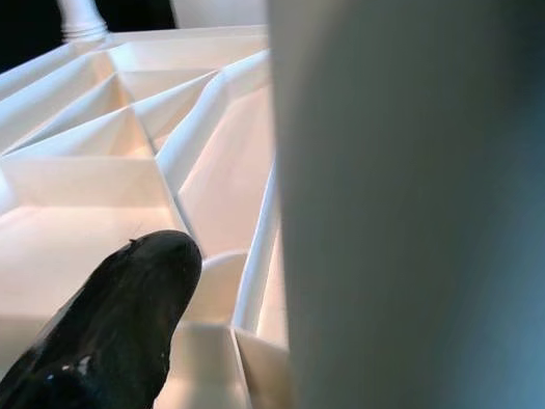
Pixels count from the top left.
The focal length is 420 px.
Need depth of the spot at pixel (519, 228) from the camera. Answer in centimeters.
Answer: 7.7 centimeters
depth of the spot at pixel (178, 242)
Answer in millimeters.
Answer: 91 millimeters
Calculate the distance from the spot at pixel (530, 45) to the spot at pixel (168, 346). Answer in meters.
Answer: 0.092 meters
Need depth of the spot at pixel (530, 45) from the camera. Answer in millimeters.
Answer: 80 millimeters
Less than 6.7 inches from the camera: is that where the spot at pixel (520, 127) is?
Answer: yes
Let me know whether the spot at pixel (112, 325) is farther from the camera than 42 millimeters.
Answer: yes
